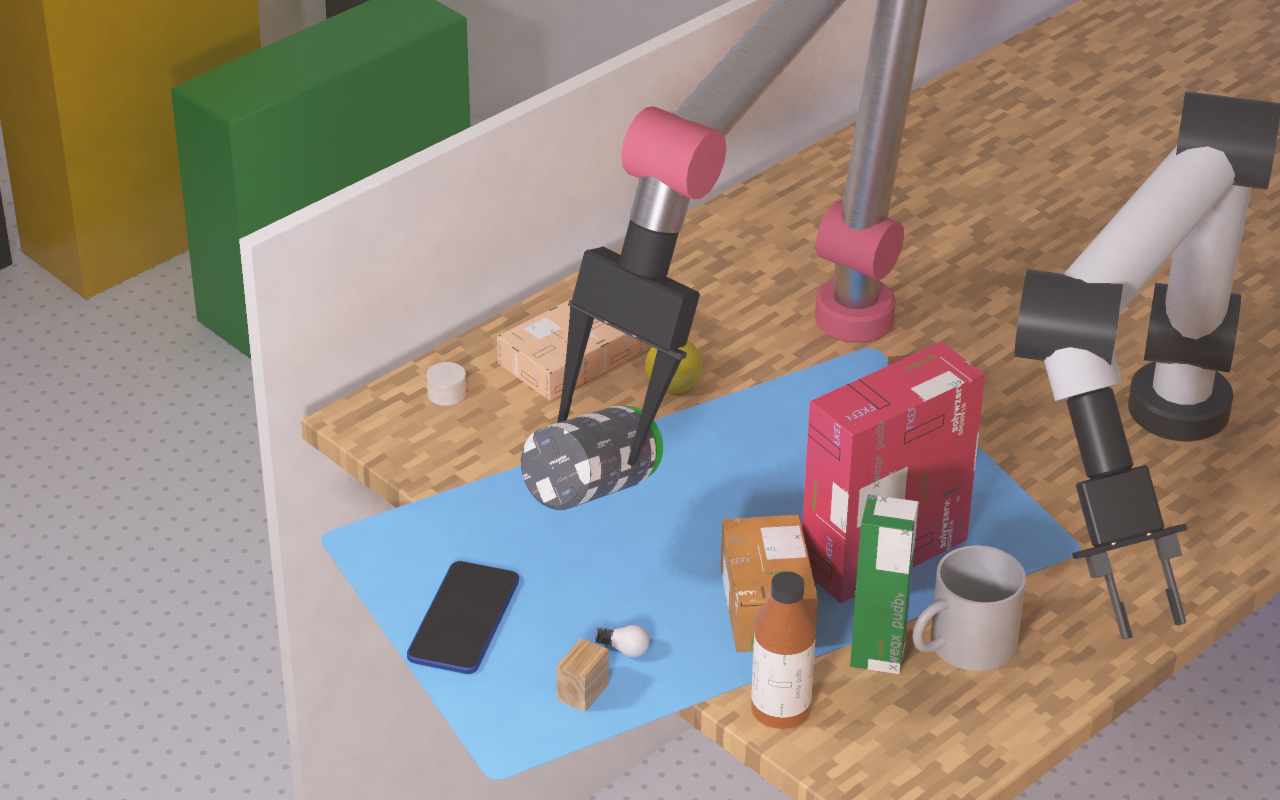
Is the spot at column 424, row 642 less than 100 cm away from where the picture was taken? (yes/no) no
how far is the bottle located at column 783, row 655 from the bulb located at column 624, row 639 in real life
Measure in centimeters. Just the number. 19
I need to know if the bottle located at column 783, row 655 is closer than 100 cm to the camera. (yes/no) no
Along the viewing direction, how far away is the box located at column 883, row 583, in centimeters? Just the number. 254
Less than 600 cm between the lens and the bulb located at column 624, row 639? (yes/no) yes
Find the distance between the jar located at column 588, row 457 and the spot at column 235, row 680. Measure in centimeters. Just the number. 152
